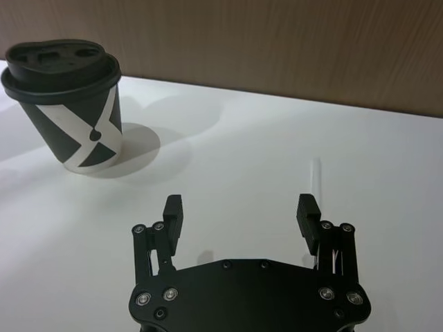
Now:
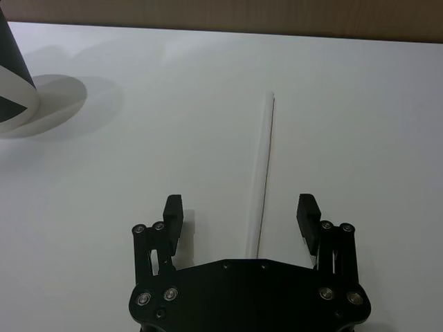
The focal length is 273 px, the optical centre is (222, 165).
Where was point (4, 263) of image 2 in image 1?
[105, 287]
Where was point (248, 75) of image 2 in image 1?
[296, 136]
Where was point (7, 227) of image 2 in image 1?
[104, 256]
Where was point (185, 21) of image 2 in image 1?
[240, 83]
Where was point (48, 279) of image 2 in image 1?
hidden
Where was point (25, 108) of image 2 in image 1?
[115, 153]
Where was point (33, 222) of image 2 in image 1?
[125, 254]
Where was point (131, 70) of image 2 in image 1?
[196, 124]
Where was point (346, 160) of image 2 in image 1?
[386, 223]
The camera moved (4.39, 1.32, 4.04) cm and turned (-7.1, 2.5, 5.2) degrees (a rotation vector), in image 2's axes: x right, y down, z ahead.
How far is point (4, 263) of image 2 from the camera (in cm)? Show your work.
Match in image 1: (105, 287)
Lens distortion: small
With the camera's turn undone = (105, 287) rotated by (7.1, -2.5, -5.2) degrees = (106, 260)
Parallax in x = 106 - 4 = 102 px
Pixels from centre = 106 - 222 = -116 px
Depth = (focal length * move right - pixels from centre * move ahead) / parallax = (273 * 4.39 - (-116) * 4.04) / 102 = (1198.47 - (-468.64)) / 102 = 1667.11 / 102 = 16.3 cm
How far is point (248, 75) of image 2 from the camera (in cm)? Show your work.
Match in image 1: (296, 136)
Lens distortion: small
With the camera's turn undone = (296, 136) rotated by (7.1, -2.5, -5.2) degrees = (280, 95)
Parallax in x = 280 - 248 = 32 px
Pixels from centre = 280 - 222 = 58 px
Depth = (focal length * move right - pixels from centre * move ahead) / parallax = (273 * 4.39 - 58 * 4.04) / 32 = (1198.47 - 234.32) / 32 = 964.15 / 32 = 30.1 cm
